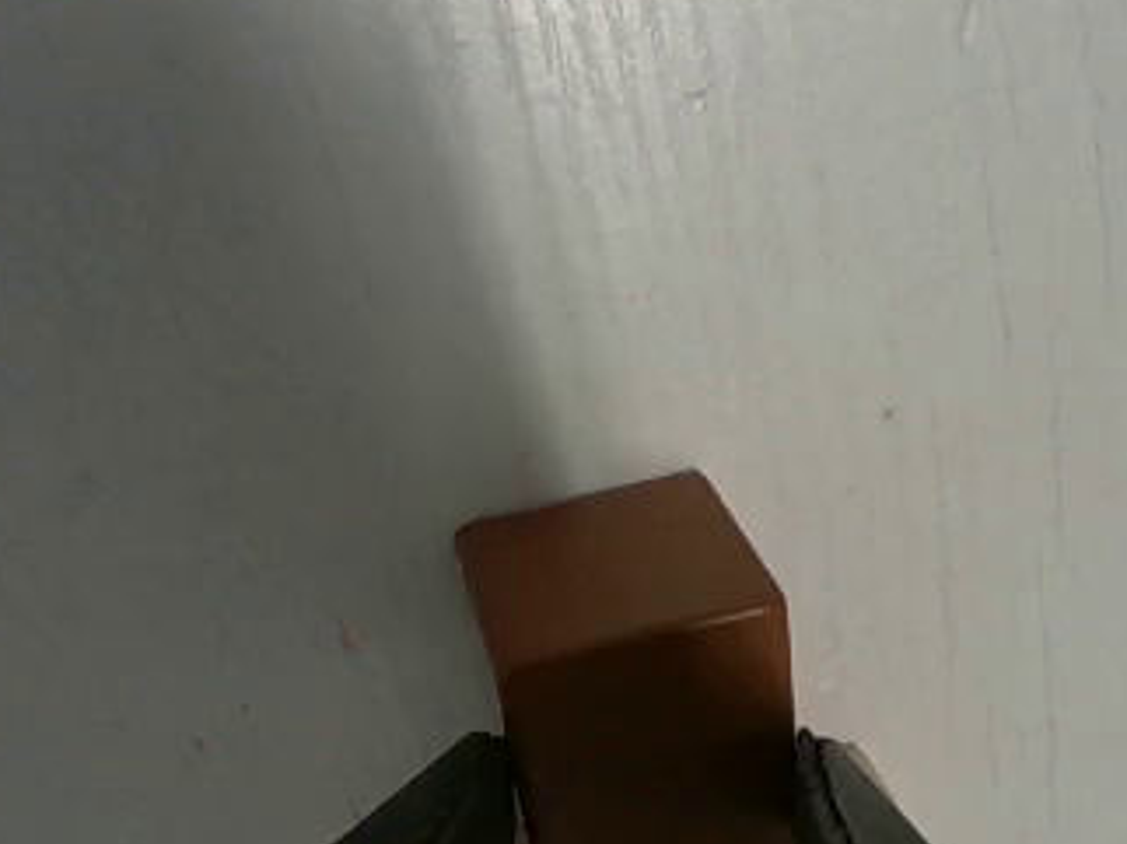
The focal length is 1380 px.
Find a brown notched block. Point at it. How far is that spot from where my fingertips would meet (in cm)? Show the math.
Where the fingertips would meet: at (649, 765), depth ≈ 14.9 cm
Brown notched block: at (624, 607), depth ≈ 13.5 cm
Ahead = object depth − fingertip depth = 13.5 − 14.9 = -1.4 cm
Right of the fingertips ≈ -0.2 cm
Down from the fingertips ≈ -1.7 cm
Straight-line distance = √(ahead² + right² + down²) = √((-1.4)² + (-0.2)² + (-1.7)²) = 2.2 cm
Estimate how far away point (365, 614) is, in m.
0.155
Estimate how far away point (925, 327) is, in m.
0.158
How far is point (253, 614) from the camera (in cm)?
15.0
